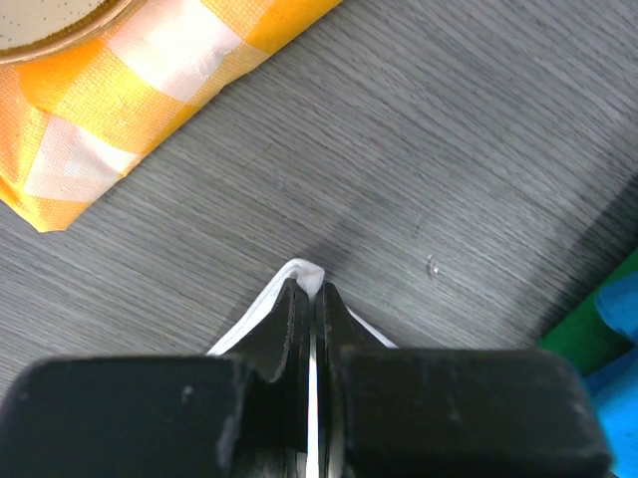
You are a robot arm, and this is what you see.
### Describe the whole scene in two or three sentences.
A dark gripper reaches in from the bottom of the view, pinching a piece of white material above a grey, wood-grained surface. At the top left is an orange, yellow and white checked cloth with part of a round, pale, brown-rimmed object on it. Blue and green items are partly visible at the right edge.

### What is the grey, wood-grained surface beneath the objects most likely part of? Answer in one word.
Table

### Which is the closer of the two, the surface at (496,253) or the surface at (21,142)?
surface at (21,142)

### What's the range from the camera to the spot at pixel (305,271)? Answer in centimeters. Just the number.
14.7

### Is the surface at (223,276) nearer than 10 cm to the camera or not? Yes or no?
no

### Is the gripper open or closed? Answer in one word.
Closed

